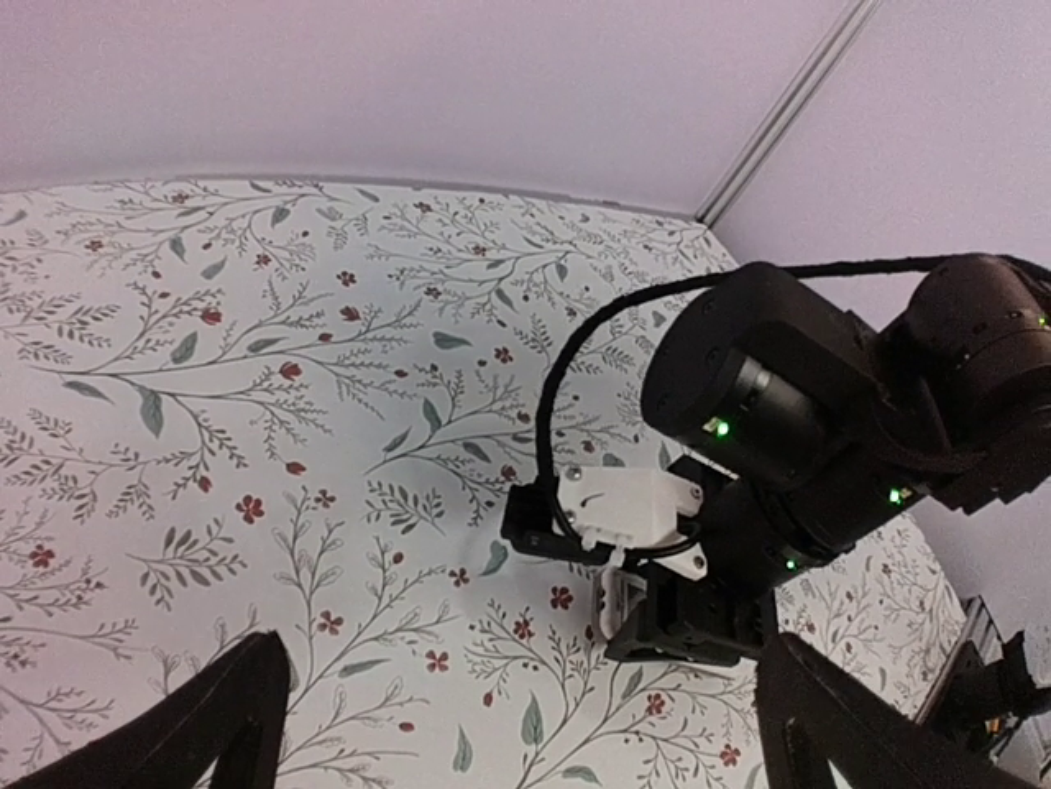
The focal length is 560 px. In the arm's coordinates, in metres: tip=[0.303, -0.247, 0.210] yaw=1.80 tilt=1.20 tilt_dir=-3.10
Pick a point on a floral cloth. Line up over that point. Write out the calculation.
Floral cloth: pixel (271, 382)
Spot straight below the gripper: (347, 740)
Offset right in the image ≈ -0.086 m
Offset up in the image ≈ 0.210 m
Image right, in the arm's axes = (cos(yaw), sin(yaw)) = (cos(1.80), sin(1.80)) = (-0.227, 0.974)
Image up, in the arm's axes = (-sin(yaw), cos(yaw)) = (-0.974, -0.227)
Move = offset right × image right + offset up × image up = -0.086 × (-0.227, 0.974) + 0.210 × (-0.974, -0.227) = (-0.185, -0.131) m
Goal = tip + move = (0.303, -0.247) + (-0.185, -0.131) = (0.118, -0.378) m
Length of the move = √((-0.185)² + (-0.131)²) = 0.227 m
Lined up before moving (within 0.02 m)? 0.227 ≥ 0.02, so no
